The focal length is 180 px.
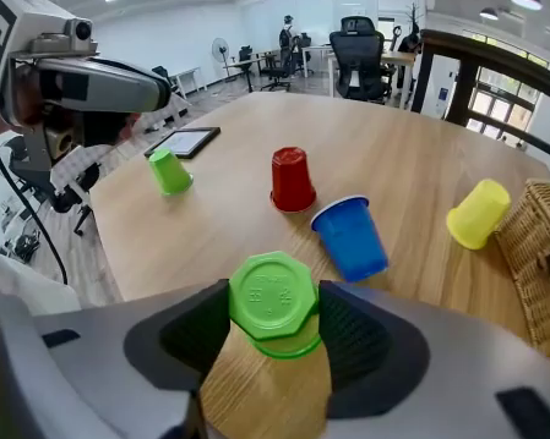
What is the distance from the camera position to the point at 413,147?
34.1 cm

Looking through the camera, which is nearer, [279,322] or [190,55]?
[279,322]

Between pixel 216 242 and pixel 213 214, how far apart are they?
0.188 feet

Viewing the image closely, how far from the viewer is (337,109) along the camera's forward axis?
0.509m

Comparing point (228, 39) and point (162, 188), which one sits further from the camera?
point (228, 39)

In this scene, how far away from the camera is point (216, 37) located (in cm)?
391.6

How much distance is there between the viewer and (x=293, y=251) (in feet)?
0.793

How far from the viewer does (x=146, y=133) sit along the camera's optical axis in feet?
10.076

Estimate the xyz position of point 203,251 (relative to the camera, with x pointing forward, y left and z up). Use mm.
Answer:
(261, 103, -48)

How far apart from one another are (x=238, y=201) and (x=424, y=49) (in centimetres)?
74.8

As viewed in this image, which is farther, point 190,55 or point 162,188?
point 190,55

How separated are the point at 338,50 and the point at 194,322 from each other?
211.3 centimetres

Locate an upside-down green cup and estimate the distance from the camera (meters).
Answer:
(272, 305), 0.096 meters

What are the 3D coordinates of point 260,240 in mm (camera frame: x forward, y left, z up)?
(260, 20, -29)

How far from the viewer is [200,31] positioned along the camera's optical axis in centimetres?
352.5

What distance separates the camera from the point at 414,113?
1.469 feet

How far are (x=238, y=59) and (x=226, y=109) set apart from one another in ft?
21.355

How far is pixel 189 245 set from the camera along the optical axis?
270mm
